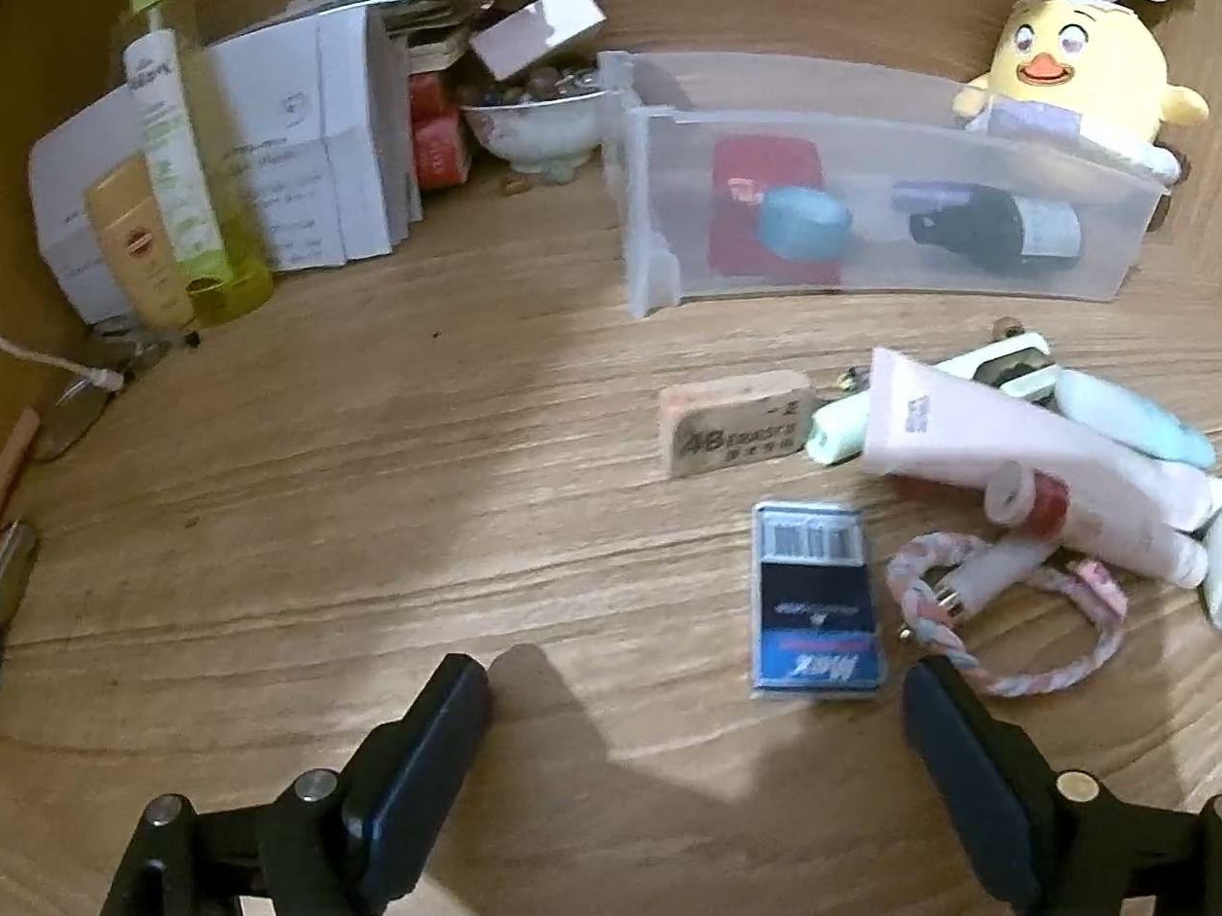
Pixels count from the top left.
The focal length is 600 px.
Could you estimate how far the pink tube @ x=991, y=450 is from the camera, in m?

0.137 m from the camera.

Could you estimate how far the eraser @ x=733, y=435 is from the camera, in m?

0.154 m from the camera.

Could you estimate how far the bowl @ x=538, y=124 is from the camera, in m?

0.271 m from the camera.

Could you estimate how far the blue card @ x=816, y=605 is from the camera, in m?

0.127 m from the camera.

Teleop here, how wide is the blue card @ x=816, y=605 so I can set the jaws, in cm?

I'd put it at 2.7 cm.

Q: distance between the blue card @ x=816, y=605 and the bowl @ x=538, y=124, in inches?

Around 11.6 in.

